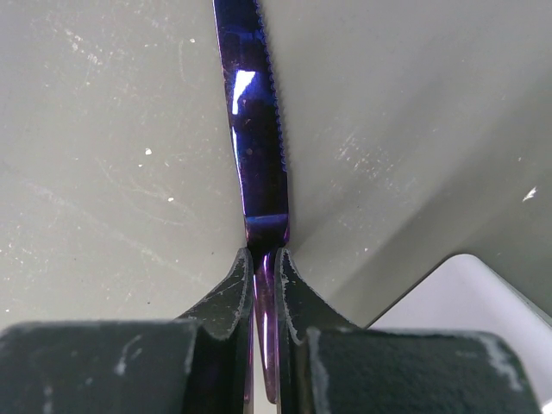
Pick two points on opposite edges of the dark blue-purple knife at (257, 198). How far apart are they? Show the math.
True size ≈ 1.8 cm
Opposite edges: (242, 201), (286, 195)
Size in the image = √((286 − 242)² + (201 − 195)²) = 44 px
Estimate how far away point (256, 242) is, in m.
0.145
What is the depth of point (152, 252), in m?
0.153
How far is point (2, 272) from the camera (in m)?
0.159
